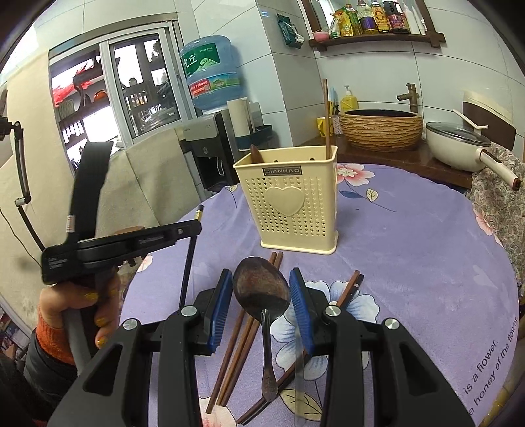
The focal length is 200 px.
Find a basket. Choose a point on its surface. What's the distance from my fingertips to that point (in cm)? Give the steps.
Where the fingertips would meet: at (263, 277), depth: about 12.9 cm
Basket: at (290, 191), depth: about 26.4 cm
Forward = object depth - fingertip depth = 26.4 - 12.9 = 13.5 cm
Right of the fingertips: about 3.7 cm
Down from the fingertips: about -7.6 cm
Straight-line distance = sqrt(forward^2 + right^2 + down^2) = sqrt(13.5^2 + 3.7^2 + (-7.6)^2) = 15.9 cm
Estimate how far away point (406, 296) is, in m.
0.20
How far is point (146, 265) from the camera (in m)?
0.39
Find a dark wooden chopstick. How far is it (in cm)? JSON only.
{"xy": [350, 289], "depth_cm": 23.4}
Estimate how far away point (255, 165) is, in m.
0.26
